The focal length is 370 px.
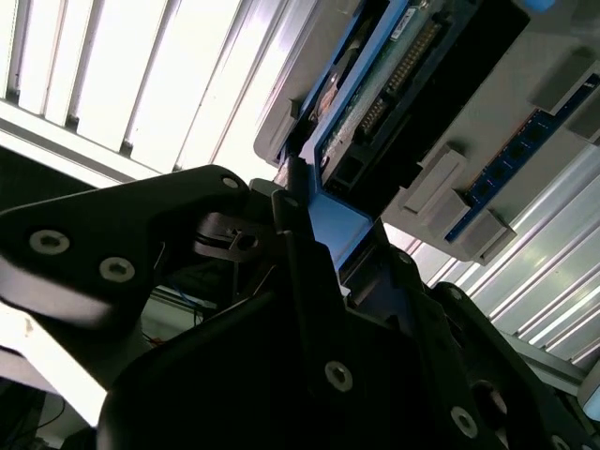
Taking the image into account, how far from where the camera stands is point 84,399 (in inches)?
2.47

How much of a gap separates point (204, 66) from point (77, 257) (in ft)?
0.68

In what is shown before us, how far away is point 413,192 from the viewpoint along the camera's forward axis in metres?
0.27

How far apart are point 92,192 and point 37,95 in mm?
231

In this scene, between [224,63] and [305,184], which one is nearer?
[305,184]

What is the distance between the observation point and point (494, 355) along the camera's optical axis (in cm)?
9.8

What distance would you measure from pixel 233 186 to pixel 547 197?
28.1cm

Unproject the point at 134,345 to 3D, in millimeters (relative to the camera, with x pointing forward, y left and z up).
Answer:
(69, 31, -23)

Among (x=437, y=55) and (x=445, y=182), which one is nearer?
(x=437, y=55)

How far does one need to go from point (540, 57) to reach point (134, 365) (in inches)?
10.87

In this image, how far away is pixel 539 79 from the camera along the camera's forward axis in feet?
0.77

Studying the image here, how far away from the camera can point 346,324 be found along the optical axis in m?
0.08

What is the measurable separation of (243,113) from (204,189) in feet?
0.57

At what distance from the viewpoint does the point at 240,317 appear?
7.6cm

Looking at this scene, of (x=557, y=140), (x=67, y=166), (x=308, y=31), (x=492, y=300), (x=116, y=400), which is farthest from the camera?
(x=492, y=300)

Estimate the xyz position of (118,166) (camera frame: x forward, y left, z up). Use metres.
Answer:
(0.279, 0.136, 0.043)

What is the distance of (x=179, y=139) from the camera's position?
0.27 m

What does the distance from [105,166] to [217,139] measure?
0.300 ft

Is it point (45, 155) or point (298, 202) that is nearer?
point (298, 202)

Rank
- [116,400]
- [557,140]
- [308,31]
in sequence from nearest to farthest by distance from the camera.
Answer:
[116,400], [308,31], [557,140]

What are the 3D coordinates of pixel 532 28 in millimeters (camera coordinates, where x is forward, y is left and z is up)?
(222, -141, 117)

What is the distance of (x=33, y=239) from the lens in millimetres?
66

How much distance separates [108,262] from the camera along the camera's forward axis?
0.07 metres
